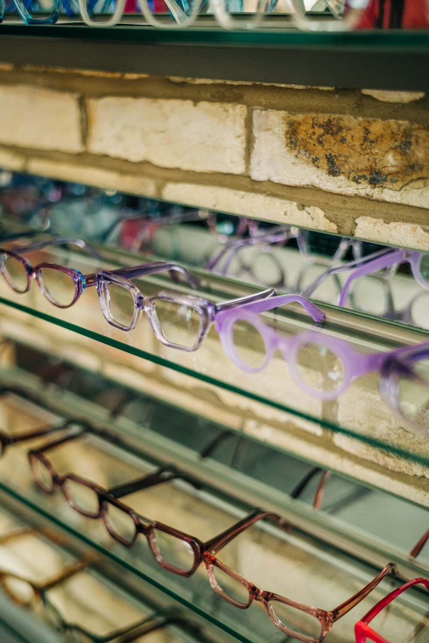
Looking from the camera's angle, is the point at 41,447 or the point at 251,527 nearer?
the point at 251,527

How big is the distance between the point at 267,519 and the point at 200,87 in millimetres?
602

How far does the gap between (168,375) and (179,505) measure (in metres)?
0.21

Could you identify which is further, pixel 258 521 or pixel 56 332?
pixel 56 332

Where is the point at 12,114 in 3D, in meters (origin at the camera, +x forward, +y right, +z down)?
(0.88, -0.34, -0.35)

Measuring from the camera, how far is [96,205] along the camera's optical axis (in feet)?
3.44

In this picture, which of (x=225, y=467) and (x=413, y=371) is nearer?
(x=413, y=371)

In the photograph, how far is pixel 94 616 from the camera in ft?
2.57

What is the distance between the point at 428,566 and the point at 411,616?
0.22 feet

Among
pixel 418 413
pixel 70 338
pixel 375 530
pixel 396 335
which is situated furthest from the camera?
pixel 70 338

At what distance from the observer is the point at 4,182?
1193 millimetres

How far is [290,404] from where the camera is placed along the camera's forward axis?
0.52 meters

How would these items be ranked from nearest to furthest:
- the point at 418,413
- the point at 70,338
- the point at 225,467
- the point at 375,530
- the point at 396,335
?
the point at 418,413 → the point at 396,335 → the point at 375,530 → the point at 225,467 → the point at 70,338

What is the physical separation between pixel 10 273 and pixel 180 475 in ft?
1.35

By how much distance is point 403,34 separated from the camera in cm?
33

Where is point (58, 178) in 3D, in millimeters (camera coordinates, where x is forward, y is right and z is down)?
(869, -259, -238)

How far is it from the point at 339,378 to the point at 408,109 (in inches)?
11.0

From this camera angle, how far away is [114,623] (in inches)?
30.4

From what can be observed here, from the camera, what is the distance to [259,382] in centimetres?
55

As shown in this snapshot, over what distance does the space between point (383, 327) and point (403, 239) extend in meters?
0.10

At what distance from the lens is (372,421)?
49 cm

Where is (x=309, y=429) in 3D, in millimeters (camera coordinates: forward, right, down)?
(701, 127, 145)

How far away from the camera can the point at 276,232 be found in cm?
83
